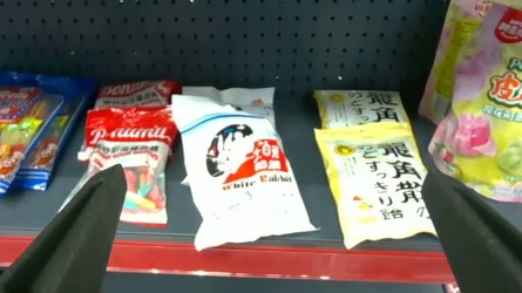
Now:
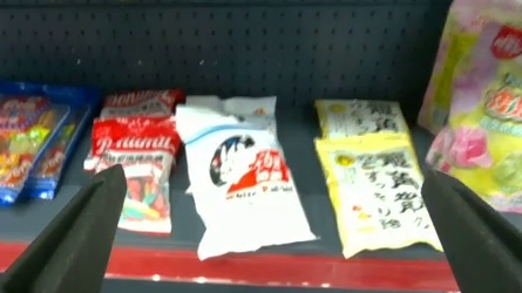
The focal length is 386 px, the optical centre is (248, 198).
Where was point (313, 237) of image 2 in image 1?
[313, 227]
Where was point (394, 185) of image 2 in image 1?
[396, 175]
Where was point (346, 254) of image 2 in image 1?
[348, 245]
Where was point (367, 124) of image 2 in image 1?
[368, 114]
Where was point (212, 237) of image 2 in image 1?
[209, 228]
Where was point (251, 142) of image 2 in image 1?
[249, 131]
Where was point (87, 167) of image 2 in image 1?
[81, 157]
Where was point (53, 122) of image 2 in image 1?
[46, 112]
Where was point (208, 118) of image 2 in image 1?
[204, 107]
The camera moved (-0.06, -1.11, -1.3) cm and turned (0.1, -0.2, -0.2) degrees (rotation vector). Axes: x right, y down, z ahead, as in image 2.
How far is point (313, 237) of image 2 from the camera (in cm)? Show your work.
Match in image 1: (313, 227)
Lens distortion: small
With the camera's turn undone = (313, 227) rotated by (-0.1, 0.2, 0.2) degrees = (314, 228)
Parallax in y = 228 - 237 = -9 px, too small to triangulate
Depth ≈ 44.4 cm
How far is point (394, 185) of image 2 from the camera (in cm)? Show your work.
Match in image 1: (396, 175)
Lens distortion: small
With the camera's turn undone = (396, 175) rotated by (-0.1, 0.2, 0.2) degrees = (398, 176)
Parallax in y = 176 - 185 = -9 px, too small to triangulate
Depth ≈ 47.4 cm
